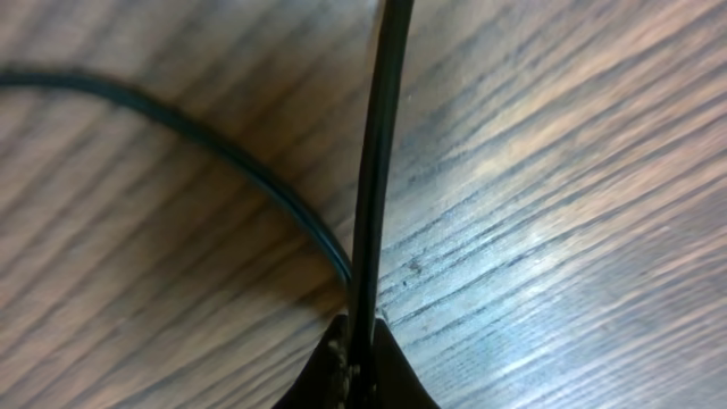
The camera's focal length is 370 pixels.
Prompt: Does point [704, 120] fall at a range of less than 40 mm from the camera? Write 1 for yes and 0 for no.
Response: 0

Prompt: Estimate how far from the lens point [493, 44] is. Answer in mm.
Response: 82 mm

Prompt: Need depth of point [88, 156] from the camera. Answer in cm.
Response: 8.3 cm

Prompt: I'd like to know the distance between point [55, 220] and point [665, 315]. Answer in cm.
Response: 17.3 cm

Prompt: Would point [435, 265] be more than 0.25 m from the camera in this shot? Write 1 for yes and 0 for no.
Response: 0

